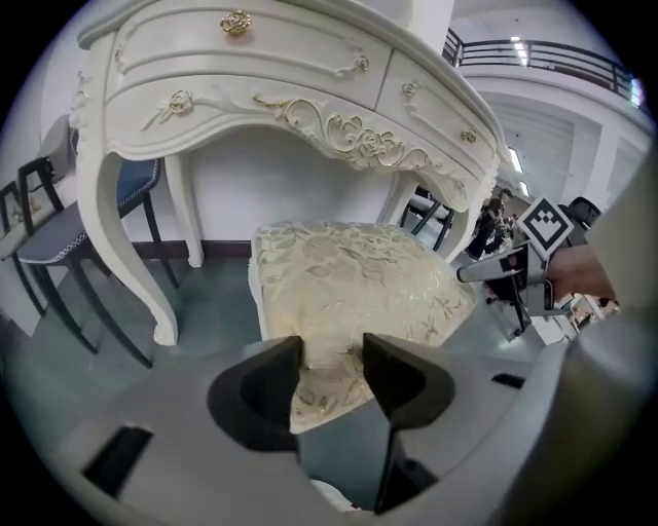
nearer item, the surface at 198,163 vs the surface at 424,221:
The surface at 198,163.
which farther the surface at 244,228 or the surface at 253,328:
The surface at 244,228.
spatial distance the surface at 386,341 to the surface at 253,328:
24 inches.
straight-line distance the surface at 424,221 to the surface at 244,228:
36 inches.
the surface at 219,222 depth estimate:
23 inches.
